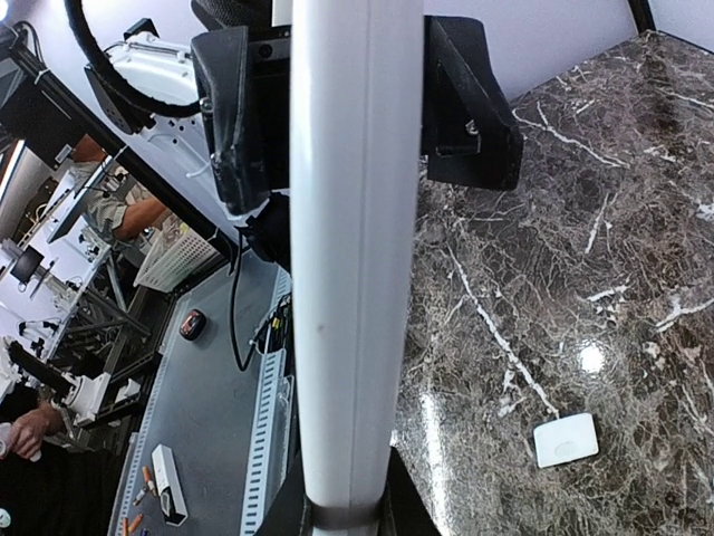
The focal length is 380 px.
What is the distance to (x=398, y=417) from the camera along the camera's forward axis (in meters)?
0.36

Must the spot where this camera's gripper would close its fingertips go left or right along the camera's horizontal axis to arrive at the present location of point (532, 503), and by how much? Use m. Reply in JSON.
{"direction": "right", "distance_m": 0.140}

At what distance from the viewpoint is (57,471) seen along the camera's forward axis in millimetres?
643

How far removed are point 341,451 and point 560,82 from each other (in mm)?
675

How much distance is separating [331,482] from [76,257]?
13.505ft

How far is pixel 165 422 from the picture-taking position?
61.5cm

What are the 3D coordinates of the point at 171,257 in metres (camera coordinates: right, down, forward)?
(-0.462, -0.030, 0.939)

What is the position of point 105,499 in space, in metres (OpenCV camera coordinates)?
(-0.561, 0.537, 0.655)

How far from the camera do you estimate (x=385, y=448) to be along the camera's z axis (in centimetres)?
6.4

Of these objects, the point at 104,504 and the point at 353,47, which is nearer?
the point at 353,47

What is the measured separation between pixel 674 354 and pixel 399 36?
0.32m

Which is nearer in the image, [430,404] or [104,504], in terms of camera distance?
[430,404]

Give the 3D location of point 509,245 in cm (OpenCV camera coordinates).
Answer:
(18.2, -2.6, 40.1)

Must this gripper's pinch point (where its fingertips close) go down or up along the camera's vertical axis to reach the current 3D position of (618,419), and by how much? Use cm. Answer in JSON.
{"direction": "down", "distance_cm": 6.2}

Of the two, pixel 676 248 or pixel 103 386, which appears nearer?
pixel 676 248

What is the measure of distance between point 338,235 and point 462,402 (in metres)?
0.32

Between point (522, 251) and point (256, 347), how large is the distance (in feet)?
1.35

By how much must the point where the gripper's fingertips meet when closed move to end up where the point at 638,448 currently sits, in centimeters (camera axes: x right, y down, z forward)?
(21.2, 7.8, 10.6)

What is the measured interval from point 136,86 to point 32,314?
3.51 m

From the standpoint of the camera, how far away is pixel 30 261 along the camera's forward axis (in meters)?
2.56

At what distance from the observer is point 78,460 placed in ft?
2.36

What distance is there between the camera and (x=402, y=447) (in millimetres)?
331

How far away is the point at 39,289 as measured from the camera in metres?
2.52

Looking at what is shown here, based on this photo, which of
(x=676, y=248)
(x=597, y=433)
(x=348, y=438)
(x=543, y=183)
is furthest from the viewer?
(x=543, y=183)

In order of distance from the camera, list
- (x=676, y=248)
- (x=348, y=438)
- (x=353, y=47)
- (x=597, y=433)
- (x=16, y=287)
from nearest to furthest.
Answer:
1. (x=353, y=47)
2. (x=348, y=438)
3. (x=597, y=433)
4. (x=676, y=248)
5. (x=16, y=287)

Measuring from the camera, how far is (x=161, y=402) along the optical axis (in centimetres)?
67.2

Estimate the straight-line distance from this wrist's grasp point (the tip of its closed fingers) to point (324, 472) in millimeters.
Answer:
32
